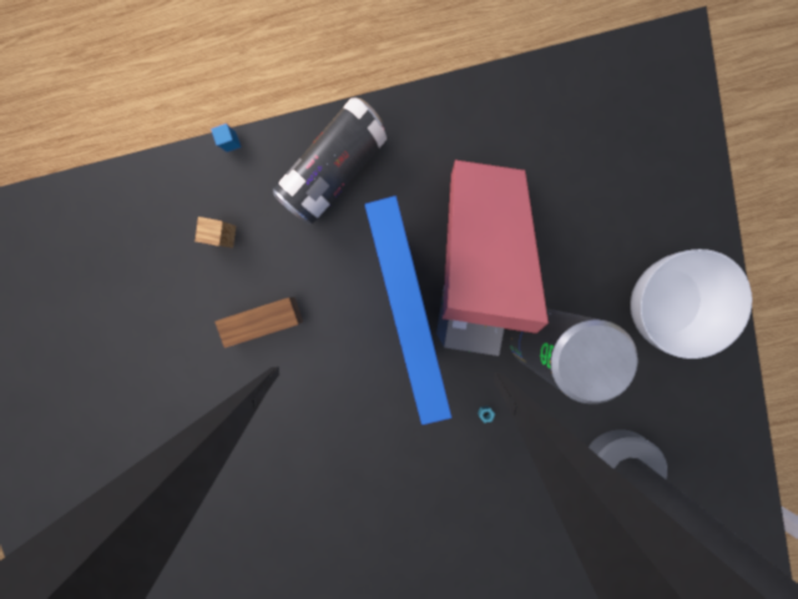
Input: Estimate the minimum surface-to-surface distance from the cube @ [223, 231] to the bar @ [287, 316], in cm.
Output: 8.0
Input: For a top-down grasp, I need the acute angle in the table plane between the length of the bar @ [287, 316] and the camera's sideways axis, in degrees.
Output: 18
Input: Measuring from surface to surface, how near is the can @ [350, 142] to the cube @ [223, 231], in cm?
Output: 6.8
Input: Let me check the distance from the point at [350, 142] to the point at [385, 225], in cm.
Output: 15.2
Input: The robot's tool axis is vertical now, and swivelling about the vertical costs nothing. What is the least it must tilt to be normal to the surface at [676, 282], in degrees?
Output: 0
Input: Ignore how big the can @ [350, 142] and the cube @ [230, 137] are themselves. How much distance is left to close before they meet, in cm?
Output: 7.8
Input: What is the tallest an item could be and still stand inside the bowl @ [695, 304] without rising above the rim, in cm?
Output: 3.4
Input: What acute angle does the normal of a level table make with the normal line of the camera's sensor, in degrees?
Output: 4
